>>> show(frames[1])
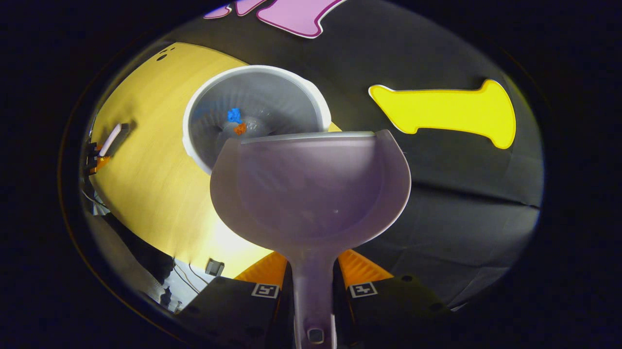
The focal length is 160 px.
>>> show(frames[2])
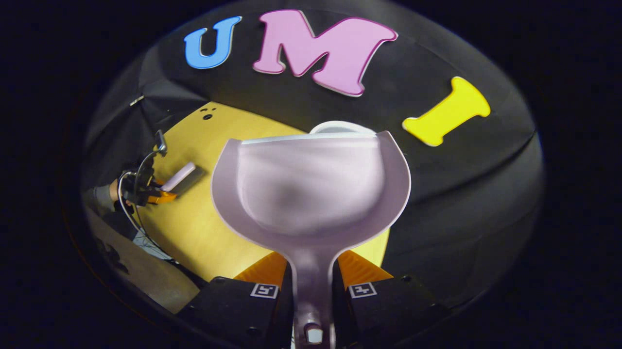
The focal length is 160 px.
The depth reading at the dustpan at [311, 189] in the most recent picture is 0.180 meters.
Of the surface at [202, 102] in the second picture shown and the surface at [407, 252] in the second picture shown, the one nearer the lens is the surface at [407, 252] in the second picture shown.
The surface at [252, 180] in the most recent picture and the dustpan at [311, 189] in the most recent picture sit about 0.074 meters from each other.
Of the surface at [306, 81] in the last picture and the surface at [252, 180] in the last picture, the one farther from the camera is the surface at [306, 81] in the last picture.
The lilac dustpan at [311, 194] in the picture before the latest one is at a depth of 0.177 meters.
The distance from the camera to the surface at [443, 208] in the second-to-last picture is 0.429 meters.
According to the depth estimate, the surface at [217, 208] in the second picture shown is 0.121 meters from the camera.
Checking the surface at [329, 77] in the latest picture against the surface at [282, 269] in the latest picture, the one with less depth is the surface at [282, 269] in the latest picture.
